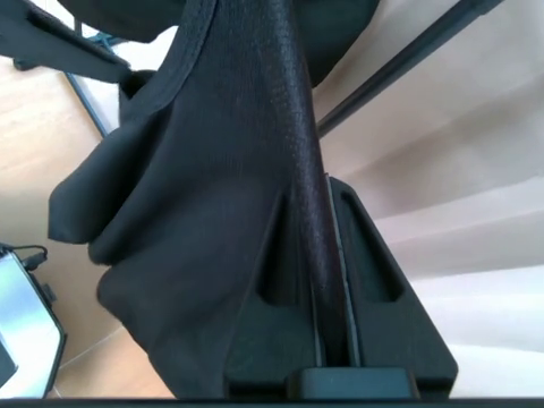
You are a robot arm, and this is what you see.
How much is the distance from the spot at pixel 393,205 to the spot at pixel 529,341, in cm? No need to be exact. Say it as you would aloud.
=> thirty-eight centimetres
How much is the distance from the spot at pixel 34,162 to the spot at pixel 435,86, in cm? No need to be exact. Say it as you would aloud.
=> one hundred ten centimetres
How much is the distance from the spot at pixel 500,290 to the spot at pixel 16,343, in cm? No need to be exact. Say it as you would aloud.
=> one hundred two centimetres
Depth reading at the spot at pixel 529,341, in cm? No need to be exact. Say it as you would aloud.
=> sixty-nine centimetres
